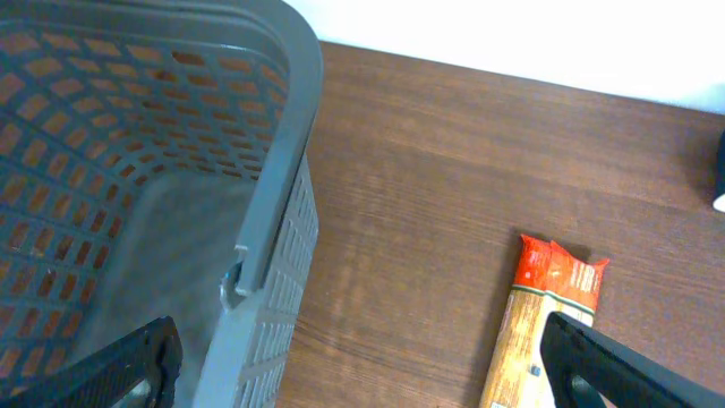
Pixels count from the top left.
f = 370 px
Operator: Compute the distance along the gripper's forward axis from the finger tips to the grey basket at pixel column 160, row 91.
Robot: 0.257 m forward.
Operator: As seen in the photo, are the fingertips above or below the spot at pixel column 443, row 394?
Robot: In the photo, the fingertips are above the spot at pixel column 443, row 394.
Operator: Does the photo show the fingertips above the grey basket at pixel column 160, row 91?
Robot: No.
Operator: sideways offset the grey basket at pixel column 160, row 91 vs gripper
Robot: Roughly 0.177 m left.
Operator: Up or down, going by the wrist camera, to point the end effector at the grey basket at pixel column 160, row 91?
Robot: Nudge it up.
